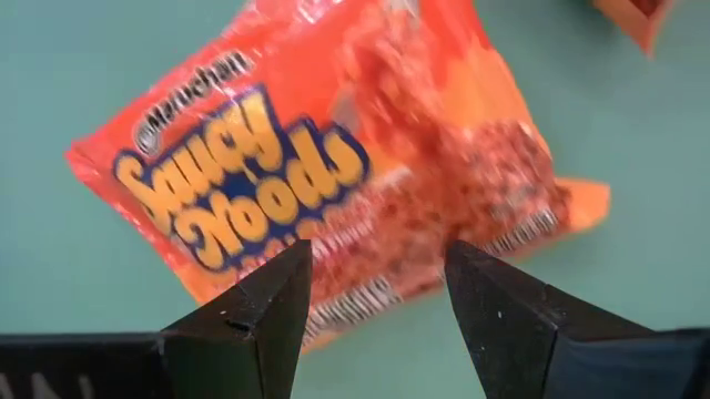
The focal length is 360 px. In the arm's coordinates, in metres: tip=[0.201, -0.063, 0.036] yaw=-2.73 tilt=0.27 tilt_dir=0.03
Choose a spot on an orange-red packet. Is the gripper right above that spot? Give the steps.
Orange-red packet: pixel (323, 188)
Going straight down, the gripper lands at: (393, 255)
Error right in the picture ≈ -0.023 m
Error up in the picture ≈ 0.021 m
Picture right, in the arm's axes = (cos(yaw), sin(yaw)) = (cos(-2.73), sin(-2.73)) = (-0.916, -0.400)
Picture up, in the arm's axes = (-sin(yaw), cos(yaw)) = (0.400, -0.916)
Move = error right × picture right + error up × picture up = -0.023 × (-0.916, -0.400) + 0.021 × (0.400, -0.916) = (0.029, -0.010) m
Target = tip + move = (0.201, -0.063) + (0.029, -0.010) = (0.230, -0.073) m
Length of the move = √(0.029² + (-0.010)²) = 0.031 m
Lined up (within 0.02 m)? 0.031 ≥ 0.02, so no
